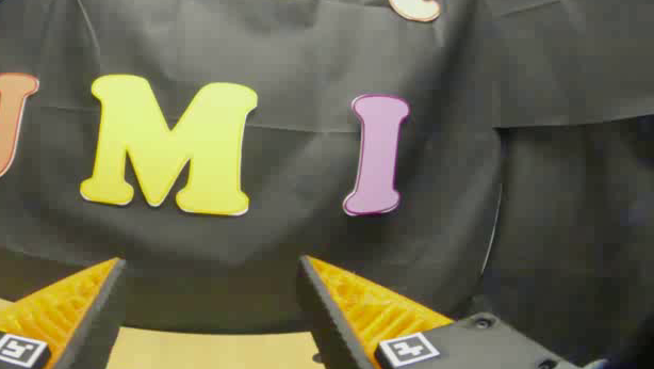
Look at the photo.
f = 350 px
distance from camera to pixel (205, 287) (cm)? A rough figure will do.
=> approx. 66 cm
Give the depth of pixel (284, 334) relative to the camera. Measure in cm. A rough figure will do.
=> approx. 79 cm
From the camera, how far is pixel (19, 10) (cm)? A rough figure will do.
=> approx. 42 cm
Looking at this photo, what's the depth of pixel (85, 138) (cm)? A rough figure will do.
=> approx. 54 cm
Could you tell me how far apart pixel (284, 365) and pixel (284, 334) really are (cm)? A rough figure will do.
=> approx. 15 cm
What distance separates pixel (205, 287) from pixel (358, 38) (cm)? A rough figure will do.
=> approx. 76 cm
